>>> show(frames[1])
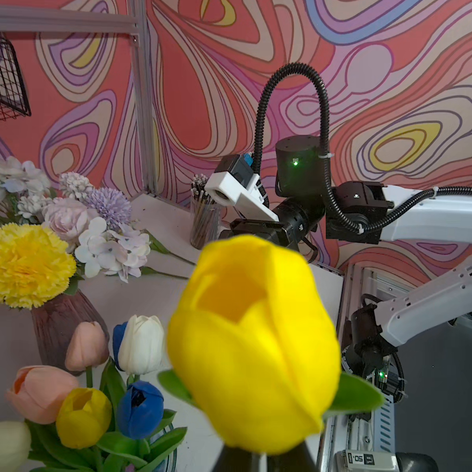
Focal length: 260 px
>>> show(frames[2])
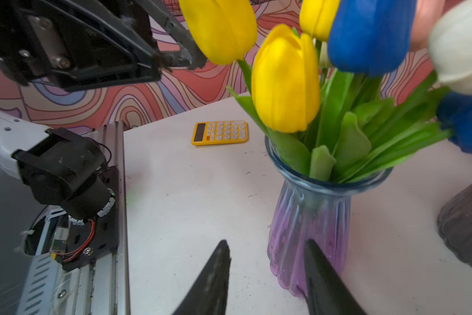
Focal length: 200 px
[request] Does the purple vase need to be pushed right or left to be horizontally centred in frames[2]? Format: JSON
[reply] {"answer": "left"}
